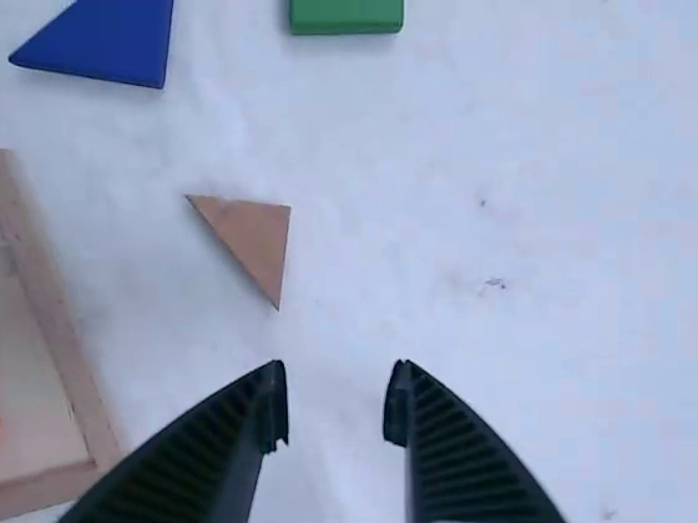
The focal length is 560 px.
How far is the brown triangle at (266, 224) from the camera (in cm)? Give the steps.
Real size ≈ 2.4 cm
Edges: (232, 252), (287, 207)
Size in pixels = sqrt((287 - 232)^2 + (252 - 207)^2) = 71 px
Distance from the camera = focal length * real size / size in pixels = 560 * 2.4 / 71 = 18.9 cm
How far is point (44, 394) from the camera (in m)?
0.204
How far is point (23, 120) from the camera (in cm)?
18.7
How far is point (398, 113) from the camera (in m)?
0.188
